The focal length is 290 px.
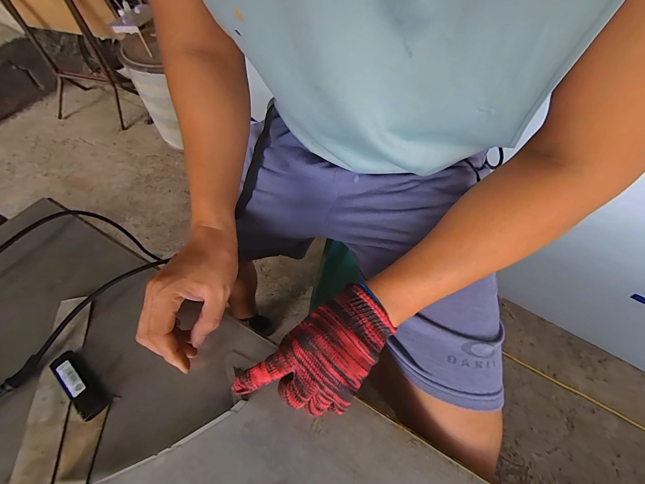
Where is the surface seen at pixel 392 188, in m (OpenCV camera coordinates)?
(0.097, -0.074, 0.397)

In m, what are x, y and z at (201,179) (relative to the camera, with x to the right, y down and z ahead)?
(-0.139, -0.072, 0.330)

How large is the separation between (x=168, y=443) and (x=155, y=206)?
1.37 metres

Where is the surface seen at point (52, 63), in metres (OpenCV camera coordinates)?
(-1.735, -1.148, 1.855)

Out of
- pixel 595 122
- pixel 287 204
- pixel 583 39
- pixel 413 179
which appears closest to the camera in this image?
pixel 583 39

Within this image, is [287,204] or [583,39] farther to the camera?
[287,204]

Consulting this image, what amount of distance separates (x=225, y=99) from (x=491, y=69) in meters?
0.29

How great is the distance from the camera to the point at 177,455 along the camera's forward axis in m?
0.28

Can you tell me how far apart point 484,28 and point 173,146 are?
1762mm

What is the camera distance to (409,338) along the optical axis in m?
0.35

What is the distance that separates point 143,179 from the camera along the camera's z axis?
1.52 m

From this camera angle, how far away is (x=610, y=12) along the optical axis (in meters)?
0.15

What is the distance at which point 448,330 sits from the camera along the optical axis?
331mm

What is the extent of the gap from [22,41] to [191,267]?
2679mm

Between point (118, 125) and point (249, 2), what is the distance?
2.03m

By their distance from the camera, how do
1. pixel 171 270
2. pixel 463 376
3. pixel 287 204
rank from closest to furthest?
pixel 171 270 < pixel 463 376 < pixel 287 204

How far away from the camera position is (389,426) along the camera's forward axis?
301 millimetres

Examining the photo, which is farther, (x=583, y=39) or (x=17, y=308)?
(x=17, y=308)

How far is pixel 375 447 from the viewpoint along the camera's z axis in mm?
290

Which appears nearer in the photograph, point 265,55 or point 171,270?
point 265,55

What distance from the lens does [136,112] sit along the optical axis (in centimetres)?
183.1

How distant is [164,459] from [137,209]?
1411 millimetres

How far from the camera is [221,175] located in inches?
13.49
